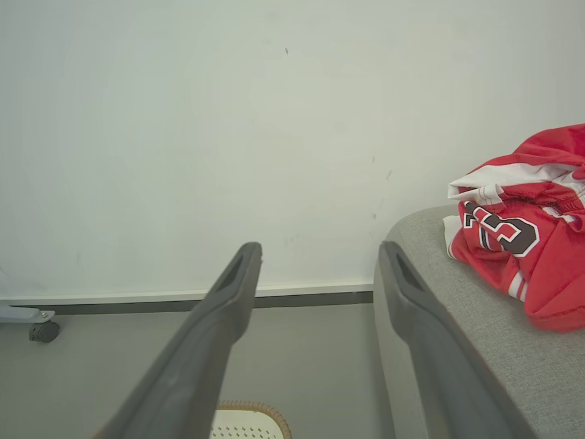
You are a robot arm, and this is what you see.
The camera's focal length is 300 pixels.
> Which has more distance from the camera: the surface at [58, 331] or the surface at [138, 25]?
A: the surface at [138, 25]
B: the surface at [58, 331]
B
> Looking at this photo, what's the depth of the surface at [152, 193]?
A: 159 mm
B: 1463 mm
C: 333 mm
D: 698 mm
D
> Which of the surface at [30, 70] and the surface at [455, 95] is at the front, depth-wise?
A: the surface at [30, 70]
B: the surface at [455, 95]
B
> What's the range from the camera to the surface at [58, 67]?
A: 1728 mm
B: 612 mm
C: 1028 mm
B
> If I'm looking through this camera, how far away is the surface at [106, 211]?
A: 389 mm
B: 736 mm
B
> Now find how far the surface at [106, 211] is from the surface at [30, 70].
A: 301 mm
B: 147 mm
A
> Between the surface at [58, 331] and the surface at [455, 95], how far is it?
A: 758 mm
B: 1121 mm
C: 2452 mm
D: 1658 mm
B
